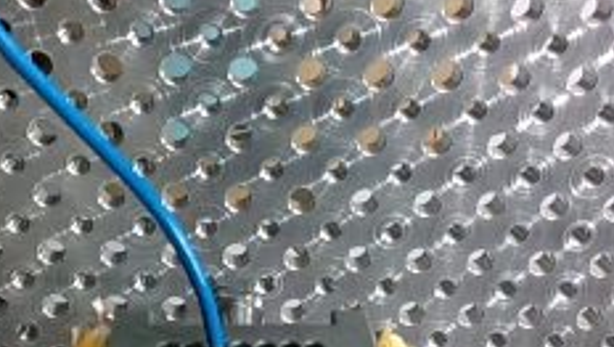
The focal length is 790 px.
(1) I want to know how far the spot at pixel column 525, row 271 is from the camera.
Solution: 27.2 centimeters.
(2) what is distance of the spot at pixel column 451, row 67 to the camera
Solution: 24.6 centimeters.
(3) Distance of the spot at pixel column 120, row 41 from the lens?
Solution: 23.2 centimeters.
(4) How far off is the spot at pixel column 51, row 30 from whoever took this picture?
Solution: 22.9 centimeters.
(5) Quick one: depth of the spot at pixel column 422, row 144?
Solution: 25.3 centimeters.
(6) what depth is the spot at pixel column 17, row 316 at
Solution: 25.9 centimeters.
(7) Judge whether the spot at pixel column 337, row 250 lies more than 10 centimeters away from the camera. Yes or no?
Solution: Yes.
